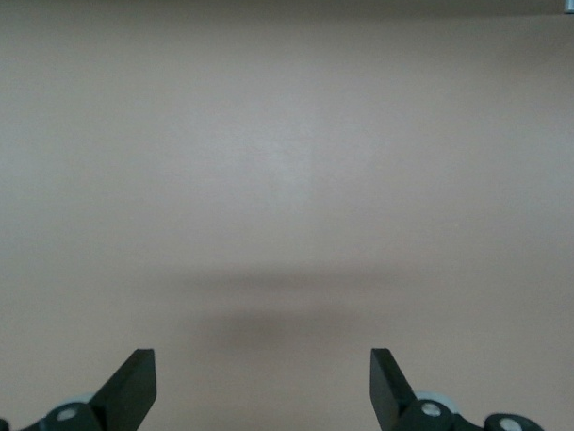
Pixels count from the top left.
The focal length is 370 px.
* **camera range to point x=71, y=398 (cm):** 54.0
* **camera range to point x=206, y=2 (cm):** 52.3
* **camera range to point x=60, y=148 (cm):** 52.8
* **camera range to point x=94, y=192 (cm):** 52.9
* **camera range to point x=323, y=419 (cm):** 54.3
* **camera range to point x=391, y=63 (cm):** 52.5
